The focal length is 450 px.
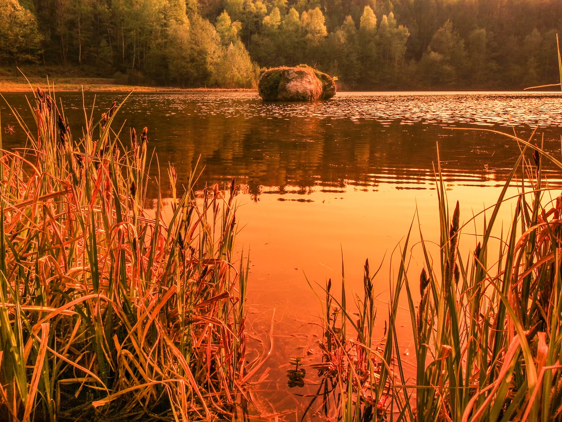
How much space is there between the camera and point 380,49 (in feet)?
235

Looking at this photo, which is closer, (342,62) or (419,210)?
(419,210)

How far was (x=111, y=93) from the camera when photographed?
113 ft

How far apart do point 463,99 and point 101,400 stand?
104ft

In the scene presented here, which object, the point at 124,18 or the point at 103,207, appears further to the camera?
the point at 124,18

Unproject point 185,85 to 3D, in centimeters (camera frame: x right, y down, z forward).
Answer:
(-1069, -1409, 5050)

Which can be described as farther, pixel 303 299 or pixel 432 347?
pixel 303 299

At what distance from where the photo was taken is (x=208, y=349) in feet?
5.47

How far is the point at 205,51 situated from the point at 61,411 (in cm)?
5003

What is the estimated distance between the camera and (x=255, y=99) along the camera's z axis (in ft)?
94.4

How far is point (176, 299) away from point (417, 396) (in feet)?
3.07

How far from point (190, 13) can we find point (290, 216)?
7335cm

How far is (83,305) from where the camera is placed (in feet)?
5.34

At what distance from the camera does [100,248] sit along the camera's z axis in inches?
75.4

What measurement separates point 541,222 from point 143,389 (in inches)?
53.1

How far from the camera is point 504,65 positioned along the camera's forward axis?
70.9 meters

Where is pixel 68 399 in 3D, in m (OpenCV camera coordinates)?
(-0.76, 0.67, 1.60)

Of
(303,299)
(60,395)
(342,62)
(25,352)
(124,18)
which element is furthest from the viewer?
(342,62)

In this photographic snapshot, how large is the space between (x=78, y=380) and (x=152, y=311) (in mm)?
312

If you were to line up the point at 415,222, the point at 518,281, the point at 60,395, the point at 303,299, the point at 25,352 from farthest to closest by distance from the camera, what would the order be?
the point at 415,222 → the point at 303,299 → the point at 60,395 → the point at 25,352 → the point at 518,281

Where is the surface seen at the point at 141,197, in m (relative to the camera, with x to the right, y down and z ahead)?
(-0.65, -0.06, 2.09)

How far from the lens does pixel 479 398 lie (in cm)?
116

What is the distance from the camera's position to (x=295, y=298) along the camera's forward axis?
258 cm
